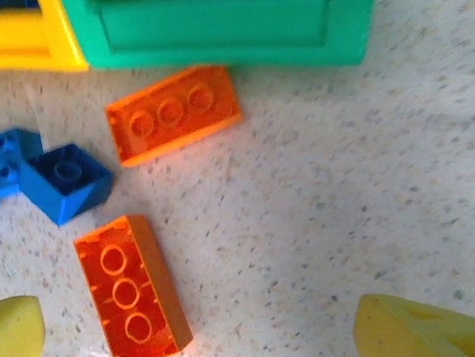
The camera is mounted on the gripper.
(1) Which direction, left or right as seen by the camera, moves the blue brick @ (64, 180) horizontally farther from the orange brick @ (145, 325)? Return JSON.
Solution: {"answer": "left"}
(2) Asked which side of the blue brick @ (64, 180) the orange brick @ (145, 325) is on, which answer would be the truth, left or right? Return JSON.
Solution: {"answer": "right"}
